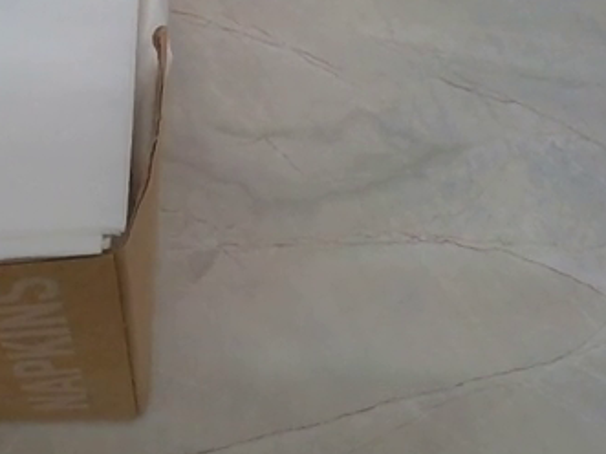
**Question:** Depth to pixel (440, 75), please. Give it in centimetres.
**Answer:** 23.2 cm

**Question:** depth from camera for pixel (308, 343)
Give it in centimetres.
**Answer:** 16.6 cm

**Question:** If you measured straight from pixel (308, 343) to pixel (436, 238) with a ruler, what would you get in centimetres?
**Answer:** 4.7 cm

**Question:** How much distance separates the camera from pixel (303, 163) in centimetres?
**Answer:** 20.2 cm

